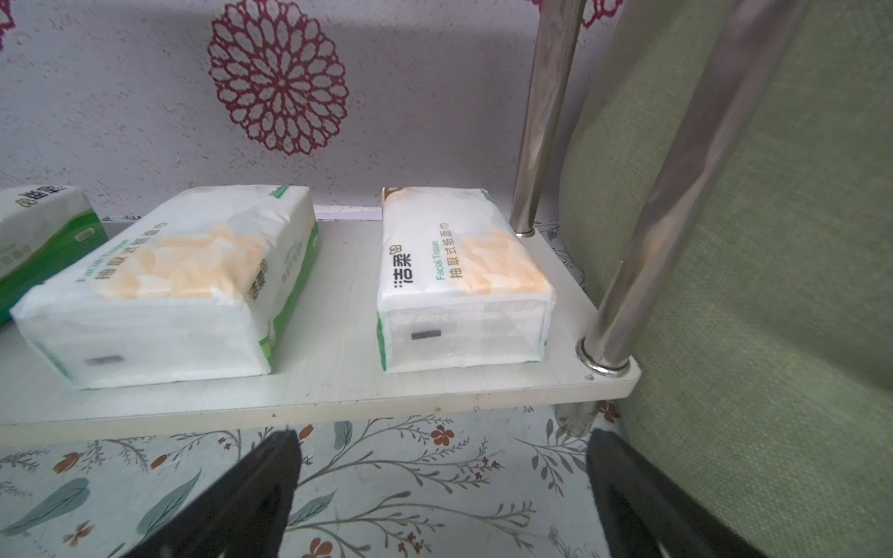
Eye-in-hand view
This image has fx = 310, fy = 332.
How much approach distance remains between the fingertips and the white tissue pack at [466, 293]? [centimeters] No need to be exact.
about 7 cm
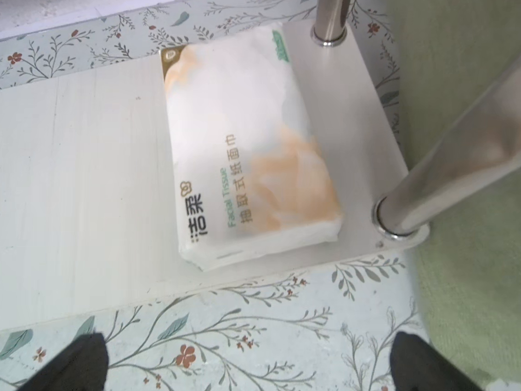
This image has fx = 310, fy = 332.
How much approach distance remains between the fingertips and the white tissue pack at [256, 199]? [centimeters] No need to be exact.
about 8 cm
